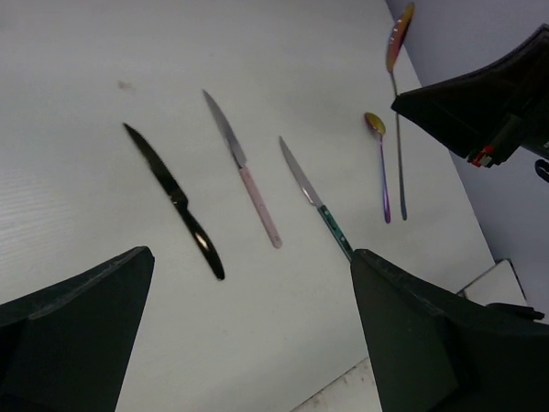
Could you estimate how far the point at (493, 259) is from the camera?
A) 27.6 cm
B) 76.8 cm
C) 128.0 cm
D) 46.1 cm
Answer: B
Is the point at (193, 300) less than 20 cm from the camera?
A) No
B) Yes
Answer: A
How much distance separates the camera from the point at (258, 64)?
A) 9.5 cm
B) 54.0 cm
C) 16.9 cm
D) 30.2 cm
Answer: B
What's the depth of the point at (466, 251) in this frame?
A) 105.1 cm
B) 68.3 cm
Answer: B
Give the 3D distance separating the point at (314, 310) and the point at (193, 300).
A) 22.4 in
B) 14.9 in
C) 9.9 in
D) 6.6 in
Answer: D
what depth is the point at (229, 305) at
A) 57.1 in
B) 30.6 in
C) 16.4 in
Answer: C
